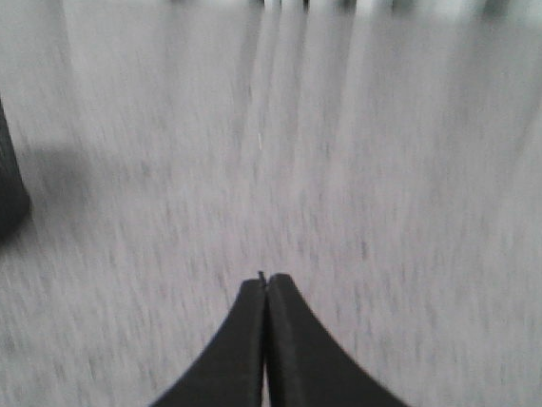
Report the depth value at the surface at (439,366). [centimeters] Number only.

17.1

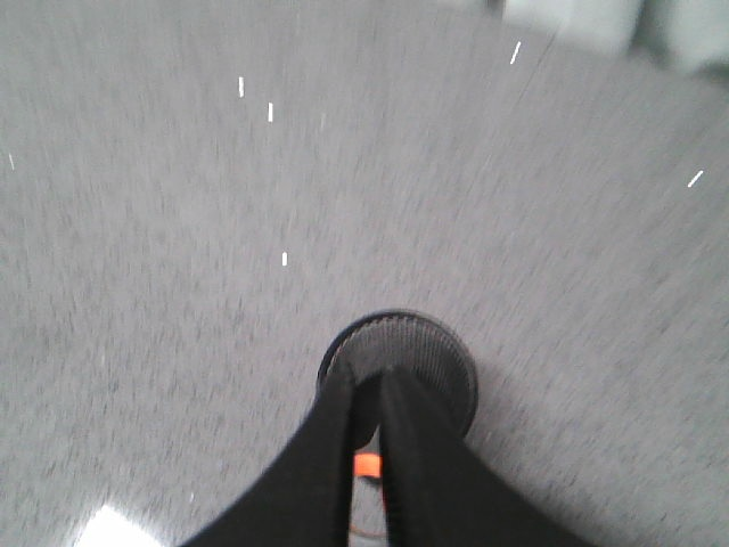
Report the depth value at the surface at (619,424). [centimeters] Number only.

38.1

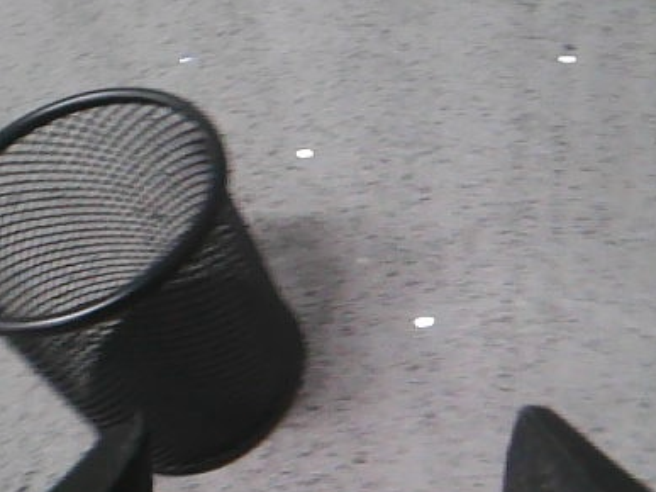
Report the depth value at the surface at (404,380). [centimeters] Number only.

27.9

